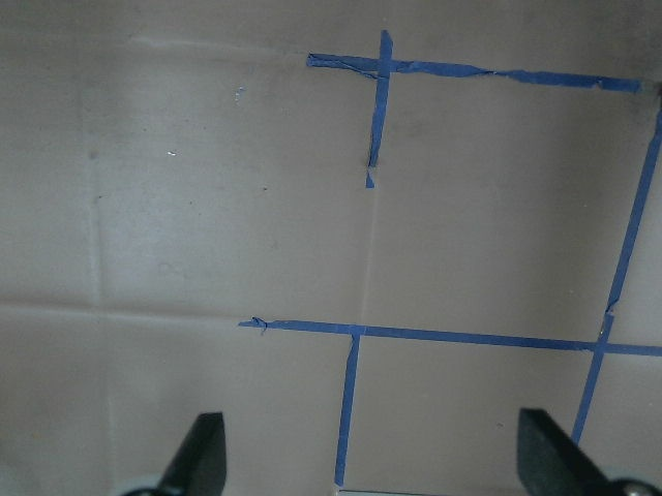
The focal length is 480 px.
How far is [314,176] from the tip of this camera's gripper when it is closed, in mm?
292

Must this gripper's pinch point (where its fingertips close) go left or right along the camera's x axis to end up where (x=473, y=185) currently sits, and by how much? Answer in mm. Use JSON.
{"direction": "right", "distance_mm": 112}

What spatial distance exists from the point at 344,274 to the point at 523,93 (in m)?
0.220

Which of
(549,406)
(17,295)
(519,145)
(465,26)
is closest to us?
(465,26)

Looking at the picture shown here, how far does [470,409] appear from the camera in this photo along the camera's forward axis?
1.619ft

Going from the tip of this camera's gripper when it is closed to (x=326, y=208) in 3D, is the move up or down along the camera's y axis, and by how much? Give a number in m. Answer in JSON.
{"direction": "up", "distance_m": 0.093}

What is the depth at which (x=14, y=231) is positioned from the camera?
0.439m

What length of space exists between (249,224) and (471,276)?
0.211 m

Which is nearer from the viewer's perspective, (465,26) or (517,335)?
(465,26)

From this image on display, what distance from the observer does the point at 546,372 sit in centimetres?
48.1

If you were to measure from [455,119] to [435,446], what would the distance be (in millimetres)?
334

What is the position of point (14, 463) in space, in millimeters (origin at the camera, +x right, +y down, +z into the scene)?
(-345, 234, 517)

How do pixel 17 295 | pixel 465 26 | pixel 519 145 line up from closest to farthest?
pixel 465 26 → pixel 519 145 → pixel 17 295

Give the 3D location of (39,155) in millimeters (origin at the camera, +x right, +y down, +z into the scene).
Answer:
(-256, -81, 419)

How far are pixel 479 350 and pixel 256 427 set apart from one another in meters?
0.241

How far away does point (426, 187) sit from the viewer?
1.400 ft

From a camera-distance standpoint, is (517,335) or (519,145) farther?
(517,335)

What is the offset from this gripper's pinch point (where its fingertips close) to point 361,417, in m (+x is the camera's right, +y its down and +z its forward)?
(0.017, 0.118, 0.337)

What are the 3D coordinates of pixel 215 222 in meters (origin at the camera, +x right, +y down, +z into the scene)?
(-0.107, -0.023, 0.436)

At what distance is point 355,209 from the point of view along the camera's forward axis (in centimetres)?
43.3

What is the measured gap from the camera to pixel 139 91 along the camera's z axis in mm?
403

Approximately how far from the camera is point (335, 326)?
0.466 meters

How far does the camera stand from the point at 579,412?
1.623ft

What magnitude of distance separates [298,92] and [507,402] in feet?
1.199

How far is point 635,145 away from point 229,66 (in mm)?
354

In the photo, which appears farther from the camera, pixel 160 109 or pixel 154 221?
pixel 154 221

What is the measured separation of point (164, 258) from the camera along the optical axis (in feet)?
1.466
